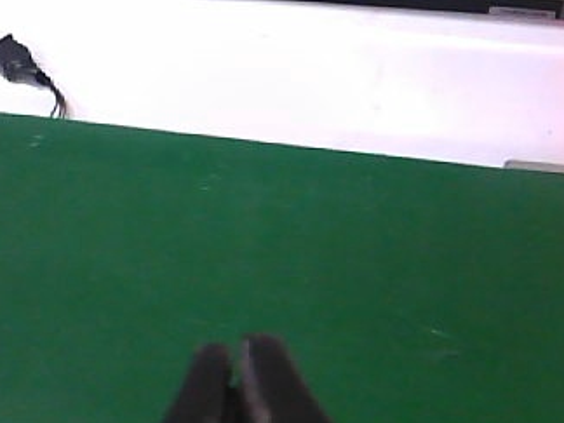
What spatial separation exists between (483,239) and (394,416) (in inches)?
3.25

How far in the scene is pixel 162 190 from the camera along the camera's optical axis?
354mm

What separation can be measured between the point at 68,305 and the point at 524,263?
17.4 cm

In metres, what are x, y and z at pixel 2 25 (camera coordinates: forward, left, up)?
(0.512, 0.171, 0.114)

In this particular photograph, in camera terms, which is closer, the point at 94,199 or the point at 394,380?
the point at 394,380

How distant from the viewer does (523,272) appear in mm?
334

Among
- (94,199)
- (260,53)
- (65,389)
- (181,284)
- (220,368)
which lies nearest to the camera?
(220,368)

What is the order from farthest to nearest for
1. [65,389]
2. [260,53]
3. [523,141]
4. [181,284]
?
1. [260,53]
2. [523,141]
3. [181,284]
4. [65,389]

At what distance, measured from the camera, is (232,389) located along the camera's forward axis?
98 millimetres

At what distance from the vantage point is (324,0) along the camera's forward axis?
52.9 centimetres

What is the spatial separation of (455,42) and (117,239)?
0.259m

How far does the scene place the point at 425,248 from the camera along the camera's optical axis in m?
0.339

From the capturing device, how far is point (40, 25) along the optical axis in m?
0.512

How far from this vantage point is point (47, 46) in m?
0.501

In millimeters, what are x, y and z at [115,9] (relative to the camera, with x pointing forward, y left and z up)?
(521, 103, 125)

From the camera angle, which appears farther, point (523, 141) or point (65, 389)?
point (523, 141)

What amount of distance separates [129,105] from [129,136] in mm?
110

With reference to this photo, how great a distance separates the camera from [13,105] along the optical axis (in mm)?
474

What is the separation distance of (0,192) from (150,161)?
0.064m

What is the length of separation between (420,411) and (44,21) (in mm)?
340

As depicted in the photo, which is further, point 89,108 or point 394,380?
point 89,108

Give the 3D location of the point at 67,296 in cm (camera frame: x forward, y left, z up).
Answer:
(32.5, 8.2, -3.3)

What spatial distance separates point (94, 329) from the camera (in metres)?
0.318
